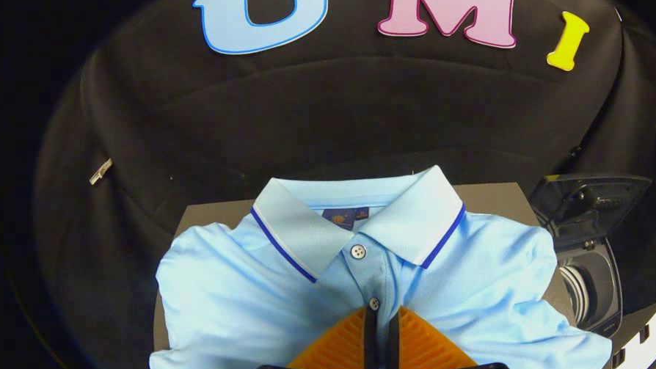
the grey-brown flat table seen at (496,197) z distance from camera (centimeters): 19.2
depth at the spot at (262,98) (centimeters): 56.8
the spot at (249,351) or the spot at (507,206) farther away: spot at (507,206)
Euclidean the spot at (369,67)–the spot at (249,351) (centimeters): 61.0
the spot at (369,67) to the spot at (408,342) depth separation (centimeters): 42.8
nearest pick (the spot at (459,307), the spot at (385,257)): spot at (459,307)
